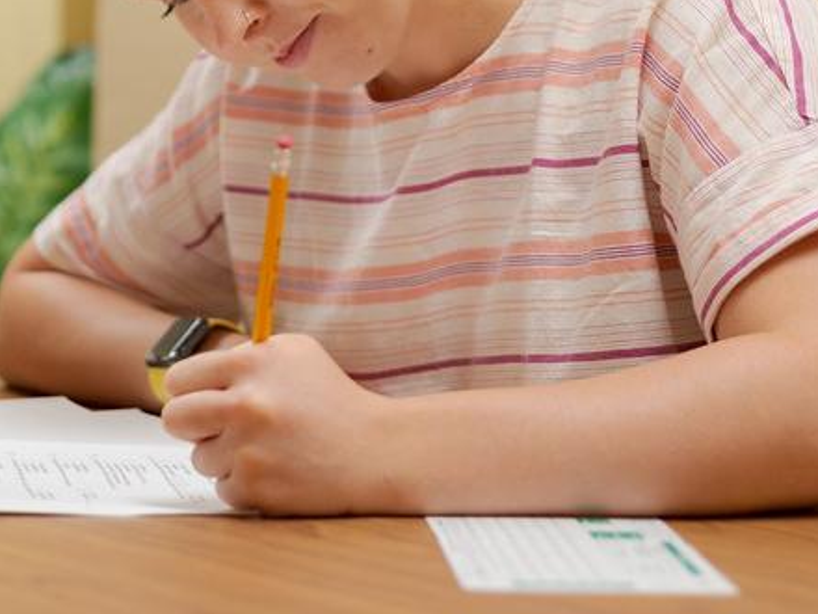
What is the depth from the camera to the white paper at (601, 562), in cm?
91.2
